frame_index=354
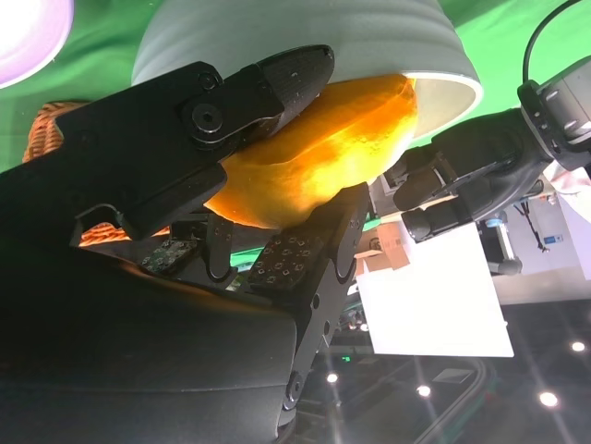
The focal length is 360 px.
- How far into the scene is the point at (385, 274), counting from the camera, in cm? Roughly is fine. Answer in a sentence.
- The camera is 268 cm from the point at (385, 274).
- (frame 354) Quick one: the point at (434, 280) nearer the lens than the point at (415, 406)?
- yes
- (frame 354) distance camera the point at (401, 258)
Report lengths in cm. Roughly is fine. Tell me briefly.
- 245 cm, roughly.
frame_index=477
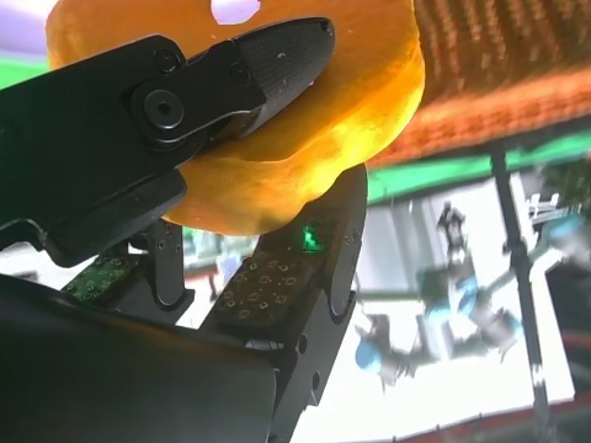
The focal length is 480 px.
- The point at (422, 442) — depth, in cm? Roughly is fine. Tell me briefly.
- Roughly 333 cm from the viewpoint.
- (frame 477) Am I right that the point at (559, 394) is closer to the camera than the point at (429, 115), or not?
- no
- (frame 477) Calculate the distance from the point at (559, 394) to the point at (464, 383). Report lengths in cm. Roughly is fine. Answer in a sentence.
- I'd say 36 cm.
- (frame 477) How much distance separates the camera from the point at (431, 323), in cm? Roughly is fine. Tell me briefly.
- About 174 cm from the camera.
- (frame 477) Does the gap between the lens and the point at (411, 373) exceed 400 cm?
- no
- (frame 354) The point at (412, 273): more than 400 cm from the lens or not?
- no
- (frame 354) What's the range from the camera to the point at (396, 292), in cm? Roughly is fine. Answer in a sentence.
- The camera is 264 cm from the point at (396, 292).
